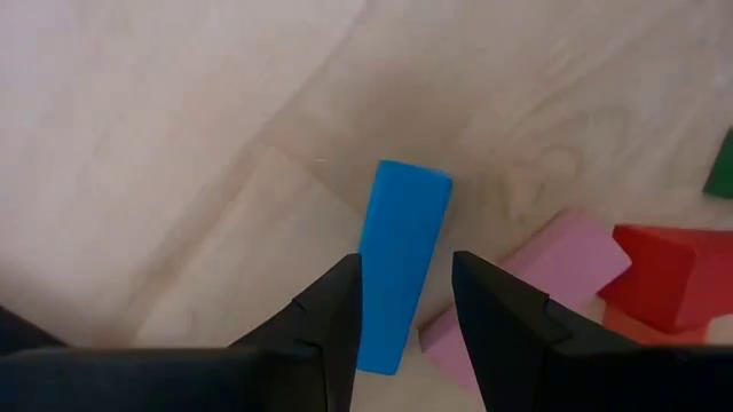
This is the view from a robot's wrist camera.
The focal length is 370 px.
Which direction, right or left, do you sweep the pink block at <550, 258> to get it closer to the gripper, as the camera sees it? Left.
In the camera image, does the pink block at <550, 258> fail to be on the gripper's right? No.
